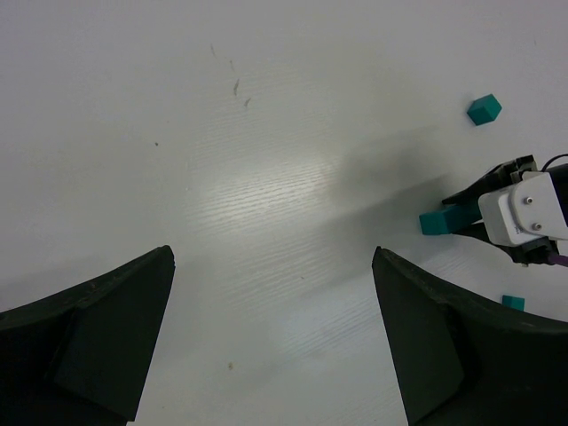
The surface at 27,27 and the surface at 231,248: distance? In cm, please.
24.0

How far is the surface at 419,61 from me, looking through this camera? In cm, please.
42.4

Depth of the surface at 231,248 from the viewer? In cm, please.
32.3

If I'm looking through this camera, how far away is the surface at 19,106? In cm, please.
26.6

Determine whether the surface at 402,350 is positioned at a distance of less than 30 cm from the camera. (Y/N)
Y

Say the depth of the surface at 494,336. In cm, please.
6.4

